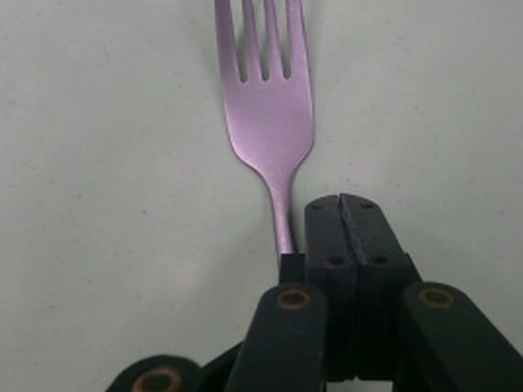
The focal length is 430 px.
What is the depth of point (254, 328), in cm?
6.2
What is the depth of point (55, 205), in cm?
11.0
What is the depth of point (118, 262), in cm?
10.9
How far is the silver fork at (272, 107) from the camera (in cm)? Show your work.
Physical size ≈ 2.5 cm
Edge pixels: (224, 113), (314, 103)
Size in pixels = √((314 - 224)² + (113 - 103)²) = 91 px
Distance from the camera = focal length · physical size / size in pixels = 430 · 2.5 / 91 = 11.8 cm
